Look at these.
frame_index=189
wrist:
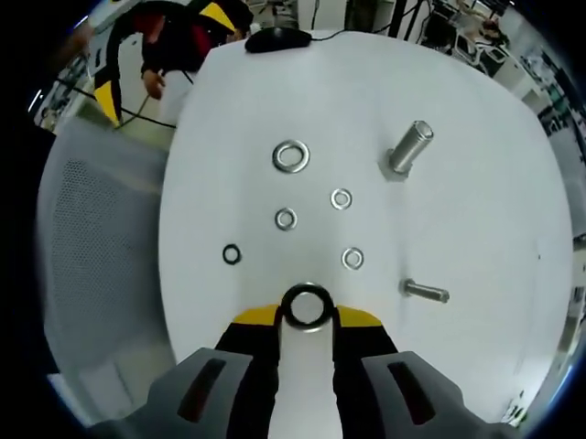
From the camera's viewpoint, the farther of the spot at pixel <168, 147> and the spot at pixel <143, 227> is the spot at pixel <168, 147>.
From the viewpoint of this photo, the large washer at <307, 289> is 0.130 m away.
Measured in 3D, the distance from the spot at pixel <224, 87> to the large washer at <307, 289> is 0.273 m.
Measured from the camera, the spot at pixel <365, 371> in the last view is 0.047 m away.
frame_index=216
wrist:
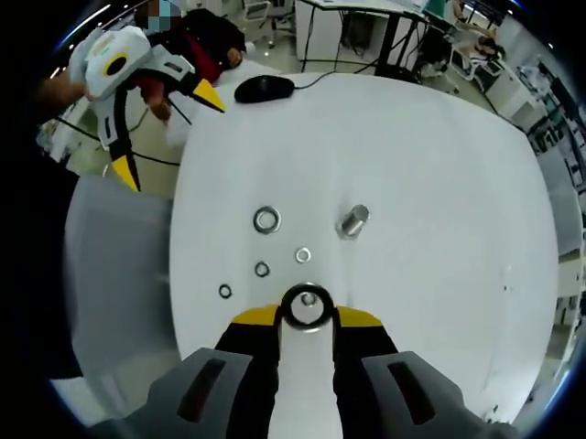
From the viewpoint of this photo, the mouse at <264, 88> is 0.272 m away.
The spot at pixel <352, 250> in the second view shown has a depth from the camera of 0.231 m.
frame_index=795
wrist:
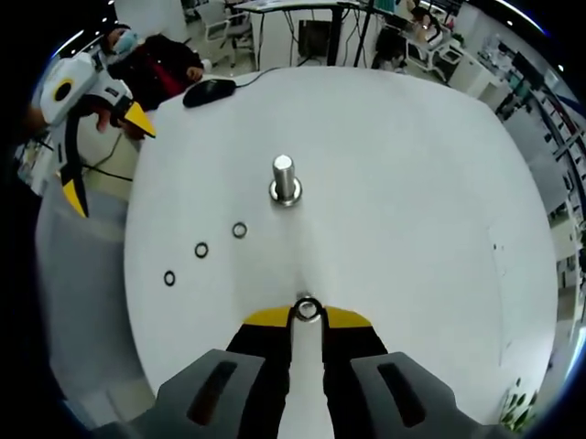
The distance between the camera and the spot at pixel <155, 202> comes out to 0.220 m.
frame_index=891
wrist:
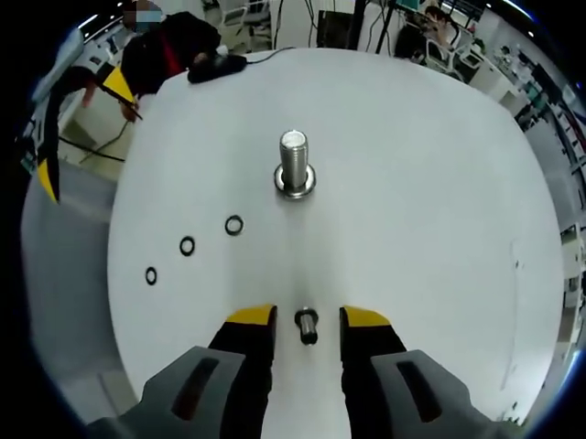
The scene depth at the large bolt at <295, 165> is 0.129 m.
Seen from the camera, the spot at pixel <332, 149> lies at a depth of 0.192 m.
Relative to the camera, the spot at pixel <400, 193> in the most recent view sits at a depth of 0.178 m.
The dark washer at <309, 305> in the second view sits 0.216 m from the camera.
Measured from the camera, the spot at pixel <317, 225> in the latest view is 0.168 m away.
